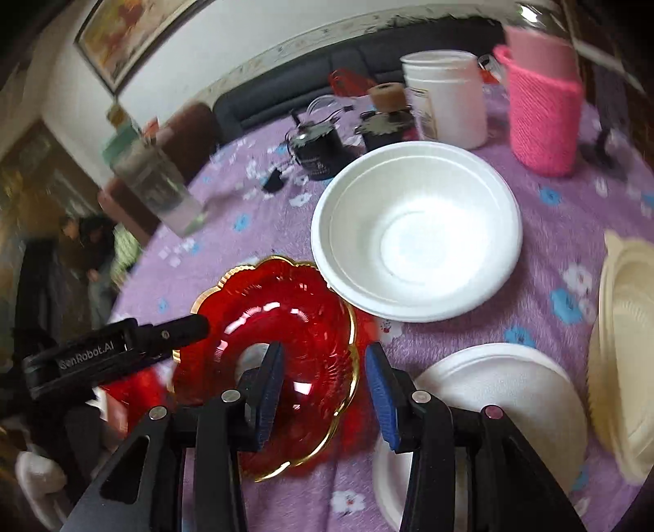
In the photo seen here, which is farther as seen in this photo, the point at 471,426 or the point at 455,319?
the point at 455,319

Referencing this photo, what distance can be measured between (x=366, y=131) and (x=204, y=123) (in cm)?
165.8

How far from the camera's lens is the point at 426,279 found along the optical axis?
0.16 m

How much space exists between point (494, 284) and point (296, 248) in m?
0.17

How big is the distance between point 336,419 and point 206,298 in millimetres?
144

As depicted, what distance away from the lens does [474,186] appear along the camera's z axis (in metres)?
0.14

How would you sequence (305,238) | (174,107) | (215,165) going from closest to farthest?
(305,238) < (215,165) < (174,107)

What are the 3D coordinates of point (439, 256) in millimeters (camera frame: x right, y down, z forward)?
(82, -18, 163)

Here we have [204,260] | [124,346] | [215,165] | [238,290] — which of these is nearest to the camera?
[124,346]

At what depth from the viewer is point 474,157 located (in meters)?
0.13

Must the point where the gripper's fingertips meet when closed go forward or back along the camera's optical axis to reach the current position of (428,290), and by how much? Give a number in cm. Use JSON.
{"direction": "forward", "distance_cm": 2.5}

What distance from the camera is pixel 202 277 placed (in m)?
0.27

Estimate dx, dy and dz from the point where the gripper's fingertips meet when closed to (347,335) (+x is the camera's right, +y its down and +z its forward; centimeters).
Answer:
(1.3, -0.6, 1.4)

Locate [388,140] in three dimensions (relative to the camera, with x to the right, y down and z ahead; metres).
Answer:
(0.061, -0.131, 0.201)

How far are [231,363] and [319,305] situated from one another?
8.9cm

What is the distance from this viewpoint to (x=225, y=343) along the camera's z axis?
0.20m

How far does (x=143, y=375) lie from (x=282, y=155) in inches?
14.32

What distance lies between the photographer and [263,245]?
0.830ft

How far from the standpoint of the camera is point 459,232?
156 mm

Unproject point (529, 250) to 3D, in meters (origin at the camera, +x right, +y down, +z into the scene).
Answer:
(0.150, -0.023, 0.135)

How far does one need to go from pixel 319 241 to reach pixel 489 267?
102mm

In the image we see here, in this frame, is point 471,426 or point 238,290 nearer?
point 471,426

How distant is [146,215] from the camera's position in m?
1.05

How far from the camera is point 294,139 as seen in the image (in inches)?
10.14

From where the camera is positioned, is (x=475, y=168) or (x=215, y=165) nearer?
(x=475, y=168)

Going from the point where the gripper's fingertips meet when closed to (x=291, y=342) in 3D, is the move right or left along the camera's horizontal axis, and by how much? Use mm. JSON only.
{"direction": "left", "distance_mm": 24}

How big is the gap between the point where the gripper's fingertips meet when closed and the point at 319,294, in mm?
50
